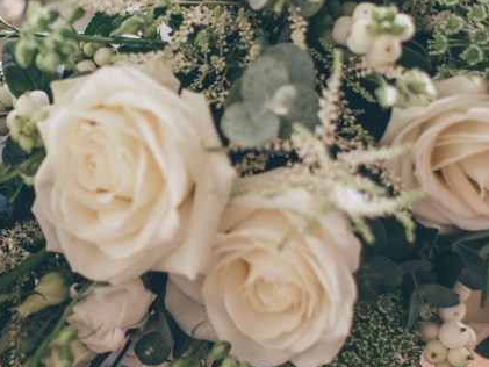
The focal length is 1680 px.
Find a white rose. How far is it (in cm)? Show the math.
Location: (131, 173)
Endpoints: (120, 65), (139, 274)
Apparent span = √((139 − 120)² + (274 − 65)²) = 210 px
True span ≈ 7.4 cm
Distance from the camera = focal length × true span ÷ apparent span = 1680 × 7.4 ÷ 210 = 59.2 cm
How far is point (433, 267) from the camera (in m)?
0.67
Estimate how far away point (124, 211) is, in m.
0.59
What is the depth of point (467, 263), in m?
0.66
